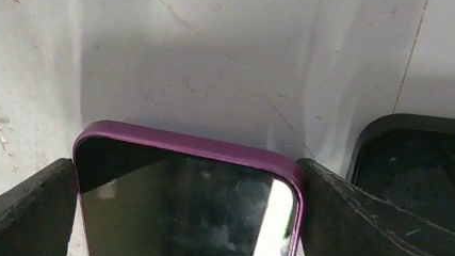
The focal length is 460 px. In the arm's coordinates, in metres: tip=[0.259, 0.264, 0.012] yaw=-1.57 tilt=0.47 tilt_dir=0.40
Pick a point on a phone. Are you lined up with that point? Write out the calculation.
Phone: at (193, 198)
Where the gripper would land: (183, 169)
Error right in the image ≈ 0.005 m
Error up in the image ≈ -0.003 m
Image right, in the arm's axes = (cos(yaw), sin(yaw)) = (cos(-1.57), sin(-1.57)) = (0.001, -1.000)
Image up, in the arm's axes = (-sin(yaw), cos(yaw)) = (1.000, 0.001)
Move = error right × image right + error up × image up = 0.005 × (0.001, -1.000) + (-0.003) × (1.000, 0.001) = (-0.003, -0.005) m
Target = tip + move = (0.259, 0.264) + (-0.003, -0.005) = (0.256, 0.259) m
Distance to move = √((-0.003)² + (-0.005)²) = 0.006 m
Lined up (within 0.02 m)? 0.006 < 0.02, so yes
